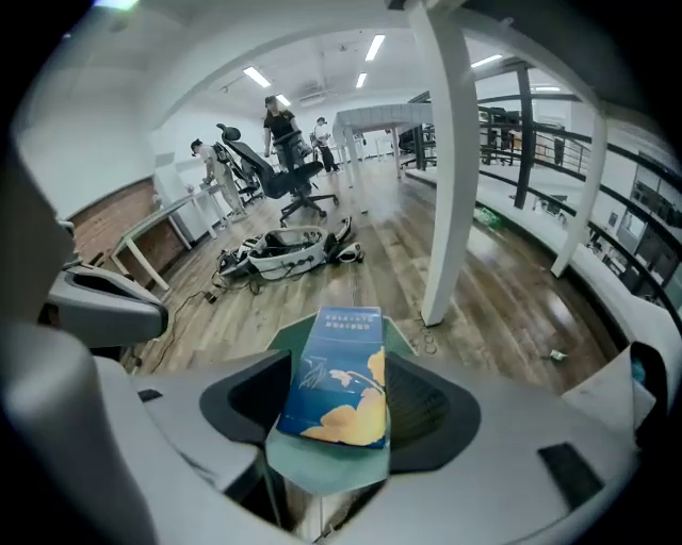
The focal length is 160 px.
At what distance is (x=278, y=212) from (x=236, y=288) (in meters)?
1.454

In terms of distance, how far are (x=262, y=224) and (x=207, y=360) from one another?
5.283 ft

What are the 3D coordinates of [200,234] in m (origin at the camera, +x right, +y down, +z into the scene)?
(-2.384, -0.654, 2.250)

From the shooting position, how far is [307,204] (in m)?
1.416

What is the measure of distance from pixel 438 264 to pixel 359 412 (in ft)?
1.065

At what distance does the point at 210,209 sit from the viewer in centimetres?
247.3

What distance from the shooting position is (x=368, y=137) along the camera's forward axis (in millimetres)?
4057

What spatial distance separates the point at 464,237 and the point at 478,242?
601 millimetres

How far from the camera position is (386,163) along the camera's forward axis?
318.4 cm

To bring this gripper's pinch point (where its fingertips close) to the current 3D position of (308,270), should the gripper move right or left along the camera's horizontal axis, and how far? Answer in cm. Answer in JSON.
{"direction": "left", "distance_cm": 14.7}

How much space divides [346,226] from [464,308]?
72.8 centimetres

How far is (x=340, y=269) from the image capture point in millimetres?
743

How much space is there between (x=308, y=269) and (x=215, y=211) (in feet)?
9.670

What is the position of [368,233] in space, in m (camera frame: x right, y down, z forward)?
(0.172, -0.232, 0.937)

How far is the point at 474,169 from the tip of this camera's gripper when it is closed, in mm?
304

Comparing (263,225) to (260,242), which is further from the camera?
(263,225)

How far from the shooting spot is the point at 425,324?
0.438m

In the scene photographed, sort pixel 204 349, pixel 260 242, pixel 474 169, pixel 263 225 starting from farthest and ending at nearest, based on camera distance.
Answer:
pixel 263 225 > pixel 260 242 > pixel 204 349 > pixel 474 169

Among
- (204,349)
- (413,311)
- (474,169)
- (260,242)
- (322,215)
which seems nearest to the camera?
(474,169)

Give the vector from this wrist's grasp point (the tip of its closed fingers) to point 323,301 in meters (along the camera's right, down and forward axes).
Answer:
(-0.055, 0.062, 0.516)

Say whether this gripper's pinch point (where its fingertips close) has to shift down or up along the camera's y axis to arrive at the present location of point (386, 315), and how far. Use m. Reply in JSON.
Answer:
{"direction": "down", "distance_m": 0.088}

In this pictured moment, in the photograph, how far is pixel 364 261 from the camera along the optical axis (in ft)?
2.450

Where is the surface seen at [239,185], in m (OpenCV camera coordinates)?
(-2.429, -2.116, 3.289)

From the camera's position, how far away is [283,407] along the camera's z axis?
74 millimetres

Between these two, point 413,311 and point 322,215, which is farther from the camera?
point 322,215

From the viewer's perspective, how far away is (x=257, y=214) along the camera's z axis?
2.338m
